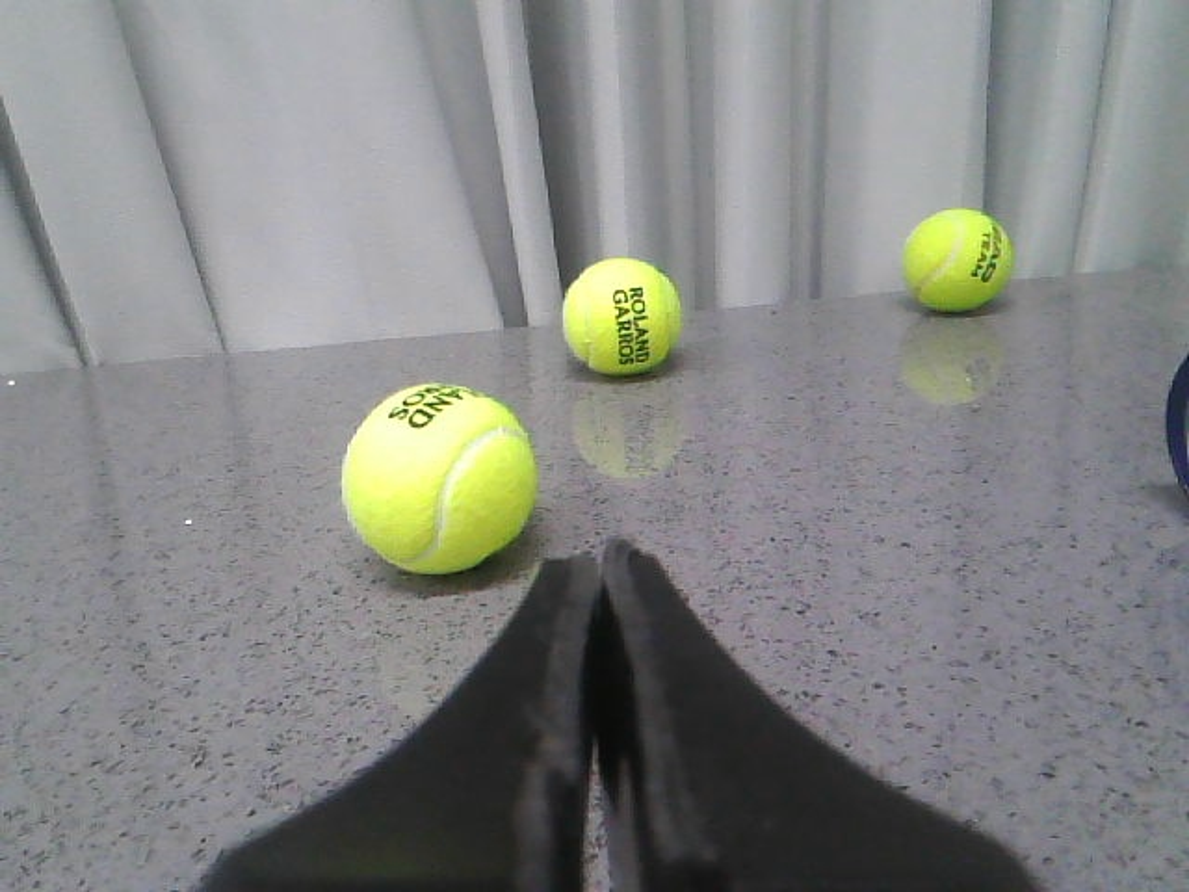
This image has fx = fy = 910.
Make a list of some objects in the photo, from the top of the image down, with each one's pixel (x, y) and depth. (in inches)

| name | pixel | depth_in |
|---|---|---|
| yellow tennis ball | [957, 259] | 22.2 |
| yellow tennis ball | [621, 316] | 19.6 |
| yellow tennis ball | [437, 478] | 11.9 |

